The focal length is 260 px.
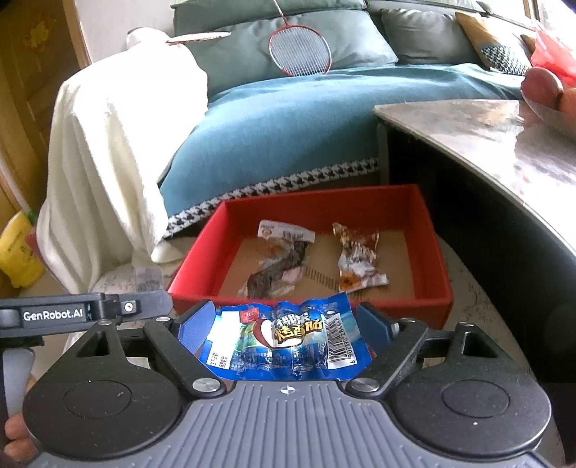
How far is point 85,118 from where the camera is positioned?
0.27m

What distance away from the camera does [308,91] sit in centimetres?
50.4

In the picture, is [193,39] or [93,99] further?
[193,39]

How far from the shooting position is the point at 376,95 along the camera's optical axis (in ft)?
1.28

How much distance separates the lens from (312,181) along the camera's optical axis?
1.336 ft

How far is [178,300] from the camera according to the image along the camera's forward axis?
266mm

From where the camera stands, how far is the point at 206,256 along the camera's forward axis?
34.8cm

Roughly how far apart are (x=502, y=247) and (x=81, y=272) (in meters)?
0.69

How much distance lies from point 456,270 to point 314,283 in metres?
0.18

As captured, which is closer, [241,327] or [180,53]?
[241,327]

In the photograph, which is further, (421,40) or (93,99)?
(421,40)

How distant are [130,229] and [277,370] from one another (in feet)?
1.15

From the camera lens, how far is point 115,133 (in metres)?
0.31

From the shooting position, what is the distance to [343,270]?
0.31m

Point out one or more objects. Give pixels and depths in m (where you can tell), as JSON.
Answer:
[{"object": "red box", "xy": [432, 295]}, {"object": "blue sausage pack", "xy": [280, 340], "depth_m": 0.121}, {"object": "brown-and-white wrapper", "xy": [284, 257], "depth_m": 0.358}]

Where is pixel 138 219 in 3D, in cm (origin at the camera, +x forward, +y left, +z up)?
(37.3, 23.0, 3.7)

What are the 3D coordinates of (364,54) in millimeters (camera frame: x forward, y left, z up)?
(767, -281, 684)

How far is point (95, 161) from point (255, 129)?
24.3cm
